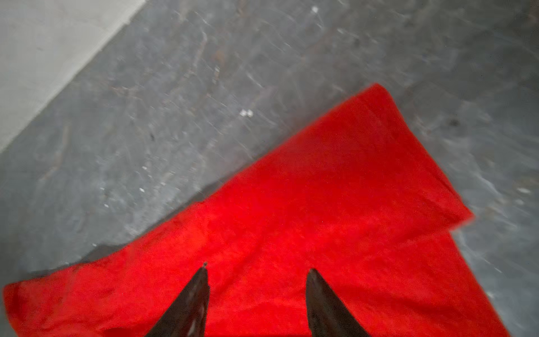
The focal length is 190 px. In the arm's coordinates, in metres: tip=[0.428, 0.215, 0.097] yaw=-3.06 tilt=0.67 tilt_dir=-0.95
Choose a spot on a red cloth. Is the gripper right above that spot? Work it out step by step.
Red cloth: at (347, 204)
Spot straight below the gripper: (289, 237)
Gap right in the picture ≈ 0.047 m
Gap up in the picture ≈ 0.028 m
Picture right, in the arm's axes = (cos(yaw), sin(yaw)) = (cos(-3.06), sin(-3.06)) = (-0.997, -0.082)
Picture up, in the arm's axes = (-sin(yaw), cos(yaw)) = (0.082, -0.997)
Move = gap right × picture right + gap up × picture up = 0.047 × (-0.997, -0.082) + 0.028 × (0.082, -0.997) = (-0.045, -0.032) m
New position = tip + move = (0.428, 0.215) + (-0.045, -0.032) = (0.383, 0.183) m
Distance to move = √((-0.045)² + (-0.032)²) = 0.055 m
Lined up (within 0.02 m)? 0.055 ≥ 0.02, so no
